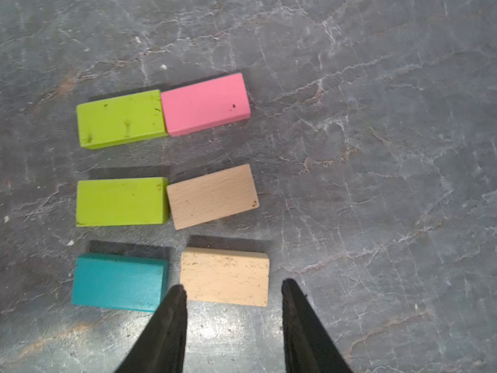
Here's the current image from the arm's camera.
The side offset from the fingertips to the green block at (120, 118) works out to 81 millimeters left.
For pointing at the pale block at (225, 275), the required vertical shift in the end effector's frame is down.
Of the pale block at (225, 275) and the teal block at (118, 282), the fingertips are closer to the pale block.
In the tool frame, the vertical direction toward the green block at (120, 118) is up.
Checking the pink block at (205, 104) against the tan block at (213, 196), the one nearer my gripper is the tan block.
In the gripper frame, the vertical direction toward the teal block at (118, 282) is down.
